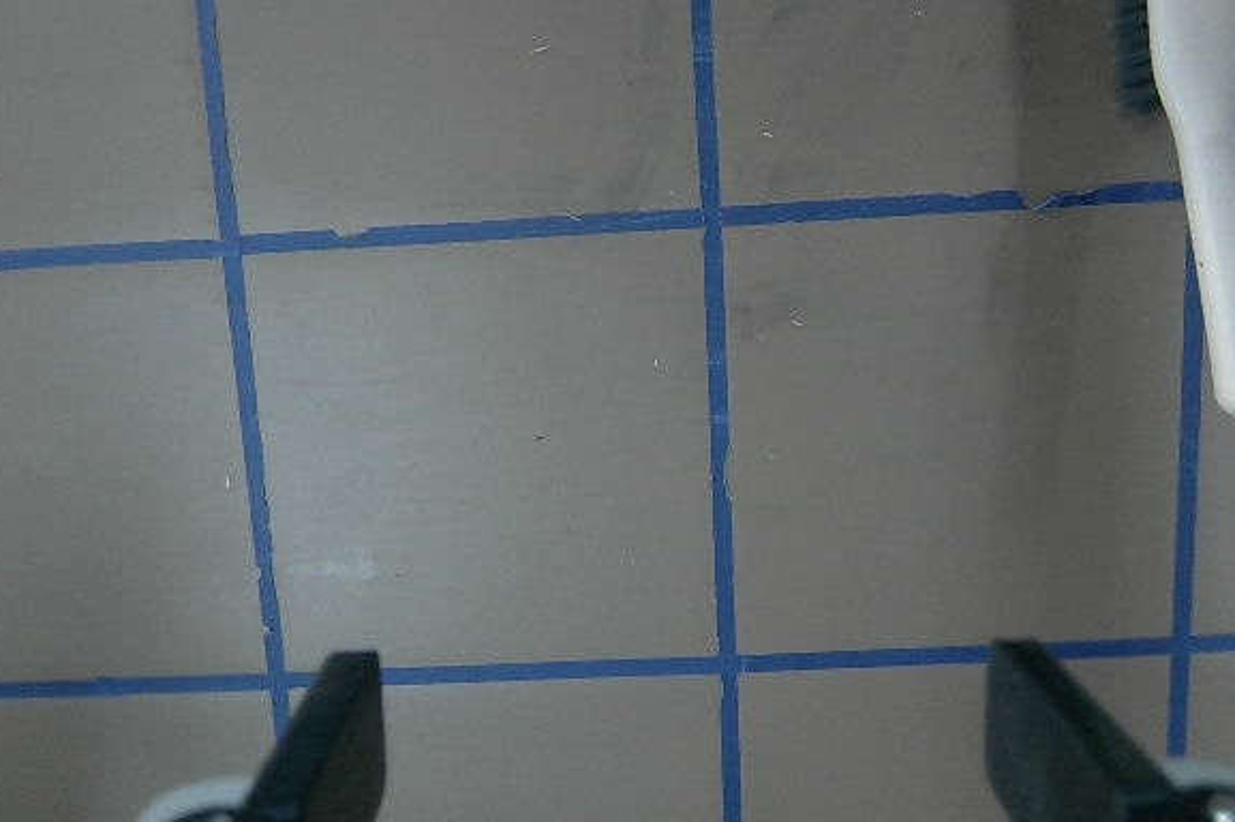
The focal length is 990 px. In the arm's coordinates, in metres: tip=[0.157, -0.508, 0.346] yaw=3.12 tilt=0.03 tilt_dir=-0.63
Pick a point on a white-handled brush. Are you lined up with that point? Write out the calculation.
White-handled brush: pixel (1180, 18)
Where the gripper would land: (654, 367)
Offset right in the image ≈ 0.227 m
Offset up in the image ≈ 0.155 m
Image right, in the arm's axes = (cos(yaw), sin(yaw)) = (cos(3.12), sin(3.12)) = (-1.000, 0.022)
Image up, in the arm's axes = (-sin(yaw), cos(yaw)) = (-0.022, -1.000)
Move = offset right · image right + offset up · image up = 0.227 · (-1.000, 0.022) + 0.155 · (-0.022, -1.000) = (-0.230, -0.150) m
Target = tip + move = (0.157, -0.508) + (-0.230, -0.150) = (-0.073, -0.658) m
Distance to move = √((-0.230)² + (-0.150)²) = 0.275 m
Lined up (within 0.02 m)? 0.275 ≥ 0.02, so no
